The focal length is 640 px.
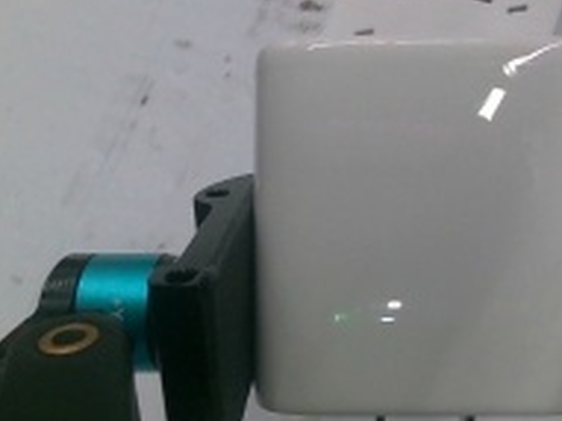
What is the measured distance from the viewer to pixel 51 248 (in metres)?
0.286

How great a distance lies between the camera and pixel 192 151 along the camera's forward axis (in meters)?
0.284

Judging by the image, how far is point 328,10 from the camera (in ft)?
0.953

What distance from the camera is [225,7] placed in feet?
0.994

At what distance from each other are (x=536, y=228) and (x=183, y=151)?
22.2 cm

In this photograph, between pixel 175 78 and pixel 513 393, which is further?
pixel 175 78

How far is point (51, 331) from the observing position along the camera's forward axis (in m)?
0.075

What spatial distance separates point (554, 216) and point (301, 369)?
0.127 ft

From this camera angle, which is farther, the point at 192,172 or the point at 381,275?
the point at 192,172

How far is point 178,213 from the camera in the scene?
27.7cm

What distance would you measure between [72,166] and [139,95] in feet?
0.141

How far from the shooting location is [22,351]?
0.232ft

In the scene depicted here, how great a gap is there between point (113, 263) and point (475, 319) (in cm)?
4.8

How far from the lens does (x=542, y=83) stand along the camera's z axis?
0.078 metres

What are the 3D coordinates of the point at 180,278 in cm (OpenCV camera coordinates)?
(-1.1, 0.8, 7.5)

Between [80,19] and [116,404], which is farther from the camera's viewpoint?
[80,19]

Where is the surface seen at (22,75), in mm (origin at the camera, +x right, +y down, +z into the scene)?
(-119, -63, 316)

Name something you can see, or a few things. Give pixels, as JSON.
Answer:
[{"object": "white plug adapter", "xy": [431, 225]}]
